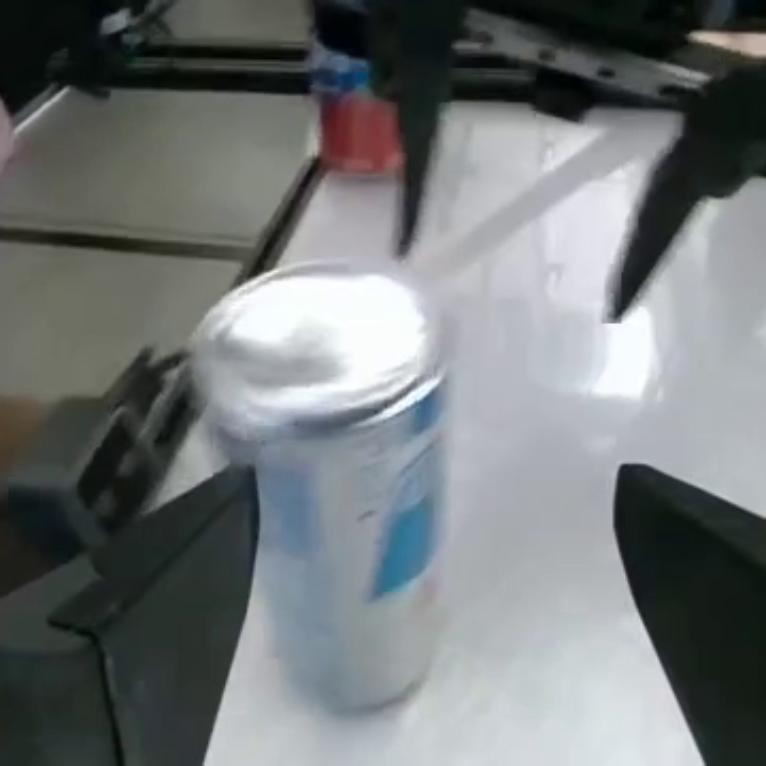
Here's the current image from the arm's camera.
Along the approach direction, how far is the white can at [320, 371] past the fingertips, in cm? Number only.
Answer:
2.6
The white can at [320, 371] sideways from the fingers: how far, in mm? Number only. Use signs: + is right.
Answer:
-22
